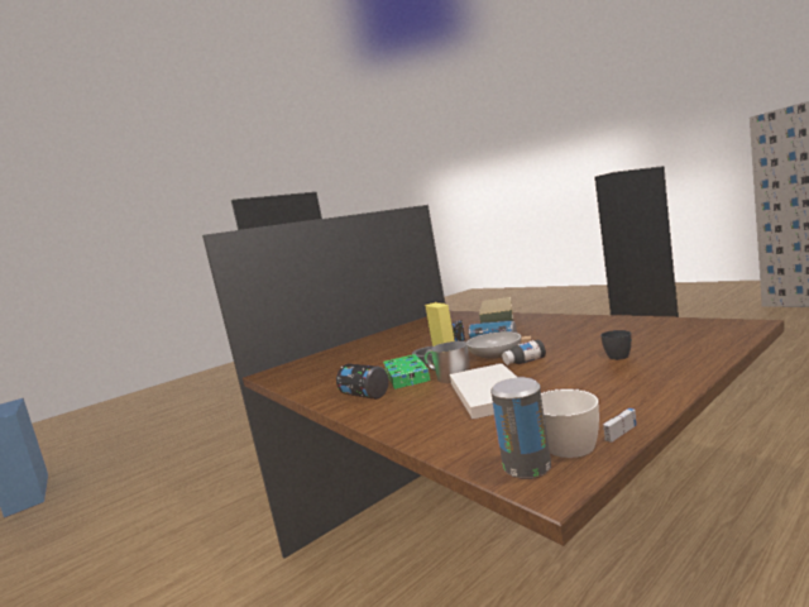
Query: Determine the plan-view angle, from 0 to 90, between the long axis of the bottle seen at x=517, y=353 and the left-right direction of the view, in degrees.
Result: 17°
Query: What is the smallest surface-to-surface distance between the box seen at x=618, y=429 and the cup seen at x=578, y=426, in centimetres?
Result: 1 cm
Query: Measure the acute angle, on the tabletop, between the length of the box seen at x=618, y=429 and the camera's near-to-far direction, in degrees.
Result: 58°
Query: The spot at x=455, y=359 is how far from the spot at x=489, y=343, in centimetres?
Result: 26 cm
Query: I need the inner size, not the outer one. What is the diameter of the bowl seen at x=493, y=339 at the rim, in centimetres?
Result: 13 cm
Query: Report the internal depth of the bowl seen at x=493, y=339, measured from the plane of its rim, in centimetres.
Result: 4 cm
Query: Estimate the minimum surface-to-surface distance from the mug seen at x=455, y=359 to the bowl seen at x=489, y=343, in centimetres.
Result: 6 cm
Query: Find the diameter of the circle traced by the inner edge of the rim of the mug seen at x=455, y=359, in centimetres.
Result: 8 cm
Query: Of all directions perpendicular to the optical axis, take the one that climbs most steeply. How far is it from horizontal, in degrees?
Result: 82°
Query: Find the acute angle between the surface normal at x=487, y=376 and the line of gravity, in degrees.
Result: 0°
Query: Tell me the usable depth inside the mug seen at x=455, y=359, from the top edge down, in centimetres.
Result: 7 cm
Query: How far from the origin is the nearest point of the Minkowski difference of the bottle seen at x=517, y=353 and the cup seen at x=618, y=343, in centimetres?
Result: 12 cm
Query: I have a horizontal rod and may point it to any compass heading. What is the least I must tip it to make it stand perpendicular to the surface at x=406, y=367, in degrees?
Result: 89°
